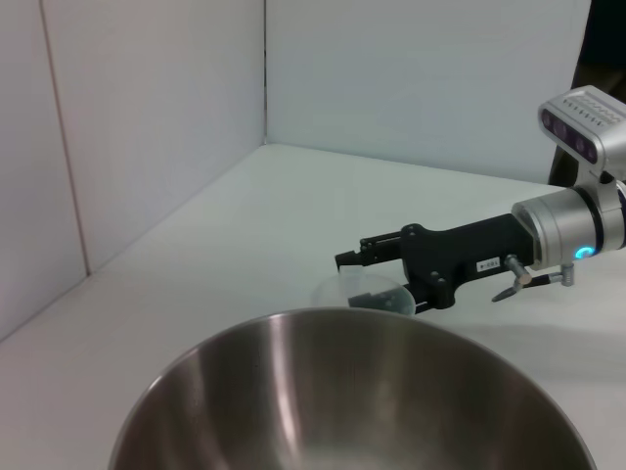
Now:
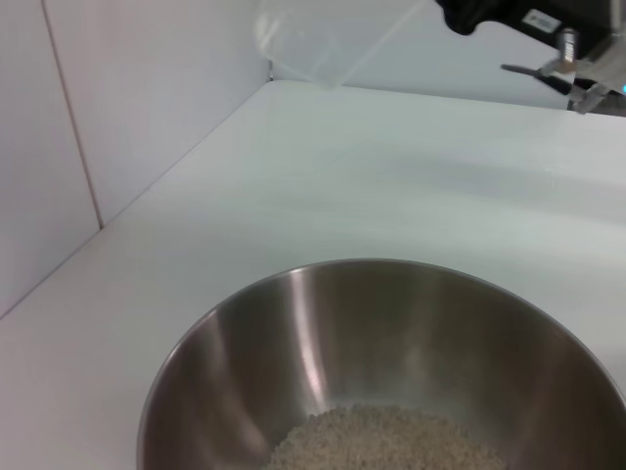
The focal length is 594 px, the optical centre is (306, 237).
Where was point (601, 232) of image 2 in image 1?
[573, 301]
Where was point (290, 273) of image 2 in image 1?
[270, 318]
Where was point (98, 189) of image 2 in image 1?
[89, 236]
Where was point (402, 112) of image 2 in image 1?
[387, 180]
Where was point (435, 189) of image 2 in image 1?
hidden
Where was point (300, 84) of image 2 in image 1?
[292, 150]
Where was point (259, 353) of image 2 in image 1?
[236, 396]
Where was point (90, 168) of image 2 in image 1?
[84, 215]
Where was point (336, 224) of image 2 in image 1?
[320, 281]
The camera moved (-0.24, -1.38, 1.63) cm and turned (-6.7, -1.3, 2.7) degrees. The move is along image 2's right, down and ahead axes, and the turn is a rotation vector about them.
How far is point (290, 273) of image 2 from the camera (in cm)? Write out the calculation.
Match in image 1: (270, 318)
Lens distortion: small
Corrected for the turn = (270, 318) rotated by (6.7, 1.3, -2.7) degrees = (286, 249)
Shift in y = 249 - 273 = -24 px
Pixels from centre = 249 - 237 = 12 px
Depth = (focal length × move down - pixels from centre × move ahead) / shift = (594 × (-1.38) - 12 × 1.63) / (-24) = (-819.72 - 19.56) / (-24) = -839.28 / (-24) = 35.0 cm
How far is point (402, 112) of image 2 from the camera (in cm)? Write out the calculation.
Match in image 1: (387, 180)
Lens distortion: small
Corrected for the turn = (387, 180) rotated by (6.7, 1.3, -2.7) degrees = (398, 104)
Shift in y = 104 - 112 = -8 px, too small to triangulate
Depth by eye ≈ 74.8 cm
